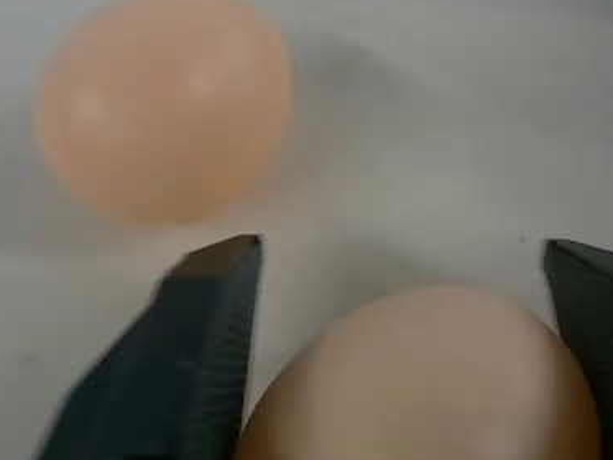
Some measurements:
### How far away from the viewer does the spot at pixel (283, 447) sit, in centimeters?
7.1cm

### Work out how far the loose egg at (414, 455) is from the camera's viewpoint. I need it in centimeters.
6.7cm

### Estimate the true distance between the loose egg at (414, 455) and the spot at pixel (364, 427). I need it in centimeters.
0.6cm

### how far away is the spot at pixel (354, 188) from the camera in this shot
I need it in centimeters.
12.8cm

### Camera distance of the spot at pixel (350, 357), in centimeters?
7.7cm

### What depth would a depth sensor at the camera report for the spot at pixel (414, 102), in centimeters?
14.5cm

